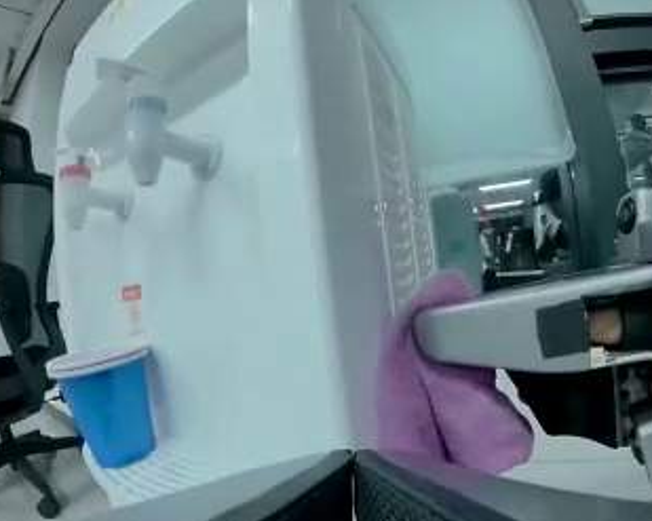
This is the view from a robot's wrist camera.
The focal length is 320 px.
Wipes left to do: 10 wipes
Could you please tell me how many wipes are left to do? There are 10 wipes left to do.
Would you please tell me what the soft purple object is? A purple cloth.
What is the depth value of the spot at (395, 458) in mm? 90
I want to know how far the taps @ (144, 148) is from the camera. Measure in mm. 152
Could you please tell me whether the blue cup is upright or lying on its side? The blue cup is standing upright.
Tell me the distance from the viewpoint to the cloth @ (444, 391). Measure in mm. 128
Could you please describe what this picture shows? A robot gripper holds a purple cloth against the side of a white water dispenser, with a blue cup on its drip tray and a black office chair in the background.
